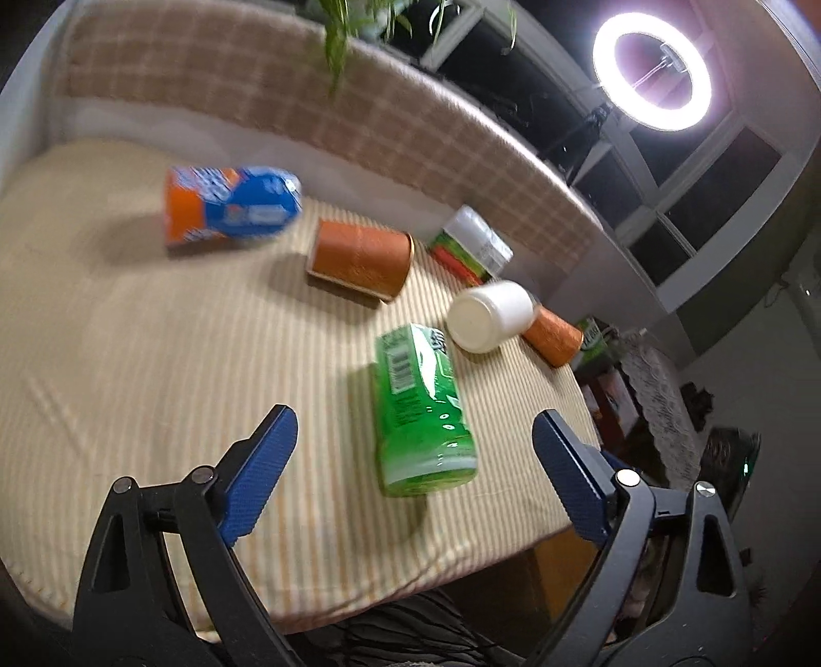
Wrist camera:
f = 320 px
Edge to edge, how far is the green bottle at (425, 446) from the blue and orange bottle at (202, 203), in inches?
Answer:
roughly 5.1in
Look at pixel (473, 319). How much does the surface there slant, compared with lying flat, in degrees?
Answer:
roughly 89 degrees
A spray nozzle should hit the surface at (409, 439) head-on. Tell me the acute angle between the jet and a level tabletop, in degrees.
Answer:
roughly 37 degrees
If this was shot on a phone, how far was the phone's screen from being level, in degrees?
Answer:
roughly 50 degrees
